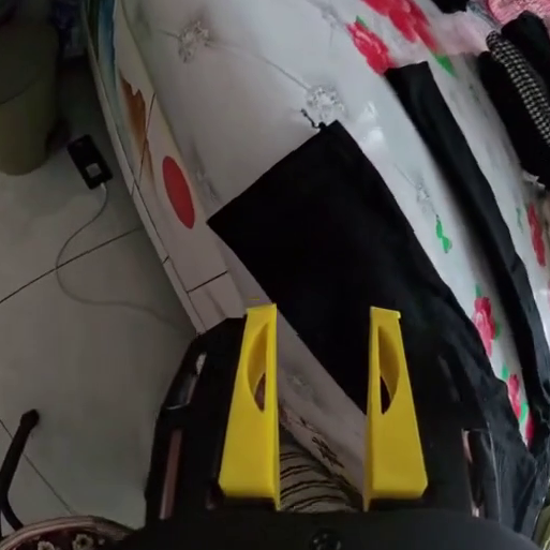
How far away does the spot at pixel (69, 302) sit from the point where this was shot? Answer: 0.754 m
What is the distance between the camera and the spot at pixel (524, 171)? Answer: 0.510 m
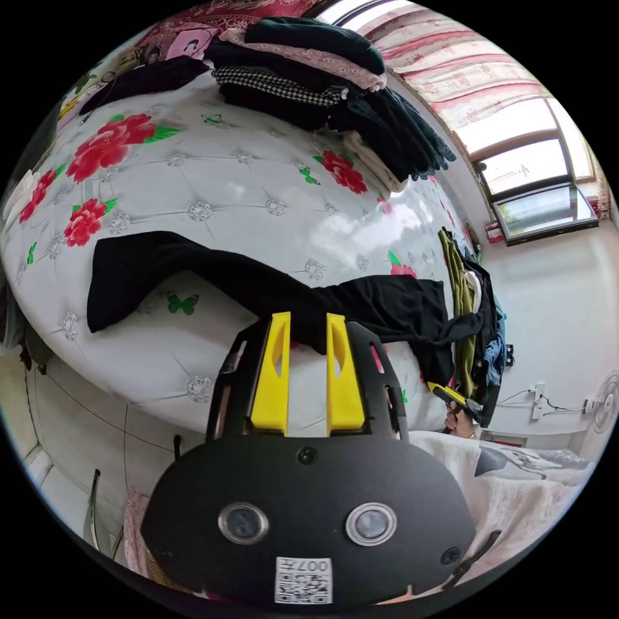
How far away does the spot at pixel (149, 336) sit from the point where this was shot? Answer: 0.150 m
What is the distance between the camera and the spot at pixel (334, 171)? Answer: 0.350 m
